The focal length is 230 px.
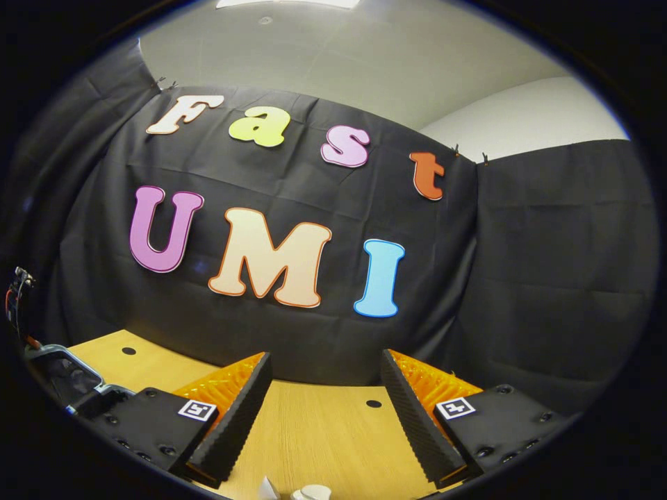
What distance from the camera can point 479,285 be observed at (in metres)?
0.862

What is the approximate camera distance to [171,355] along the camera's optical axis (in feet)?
1.773

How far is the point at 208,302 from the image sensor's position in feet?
1.956

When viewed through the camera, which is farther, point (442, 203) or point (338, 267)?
point (442, 203)

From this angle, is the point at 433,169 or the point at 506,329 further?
the point at 433,169

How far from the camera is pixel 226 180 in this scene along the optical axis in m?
0.655

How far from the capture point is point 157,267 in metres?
0.544

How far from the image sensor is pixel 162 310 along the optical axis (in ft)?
1.791

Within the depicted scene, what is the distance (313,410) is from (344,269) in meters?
0.544

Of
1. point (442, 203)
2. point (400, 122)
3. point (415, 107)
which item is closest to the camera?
point (442, 203)

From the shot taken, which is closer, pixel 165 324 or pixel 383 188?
pixel 165 324

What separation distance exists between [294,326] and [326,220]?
1.354ft

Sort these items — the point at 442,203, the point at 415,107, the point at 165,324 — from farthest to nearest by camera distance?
the point at 415,107 > the point at 442,203 > the point at 165,324

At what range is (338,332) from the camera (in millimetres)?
702

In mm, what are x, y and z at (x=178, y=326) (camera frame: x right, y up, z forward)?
(-511, -284, 559)

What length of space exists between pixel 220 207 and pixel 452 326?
3.668 ft

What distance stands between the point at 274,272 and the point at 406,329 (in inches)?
21.60

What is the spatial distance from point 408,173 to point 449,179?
0.281 m

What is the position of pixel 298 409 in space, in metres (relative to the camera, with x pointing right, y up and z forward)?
(-0.101, -0.543, 0.498)

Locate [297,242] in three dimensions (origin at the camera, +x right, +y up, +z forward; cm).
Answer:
(-11.6, 2.7, 70.2)

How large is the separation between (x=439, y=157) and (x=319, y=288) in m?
0.958

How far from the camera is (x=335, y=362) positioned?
27.21 inches

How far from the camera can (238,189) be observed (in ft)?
2.175
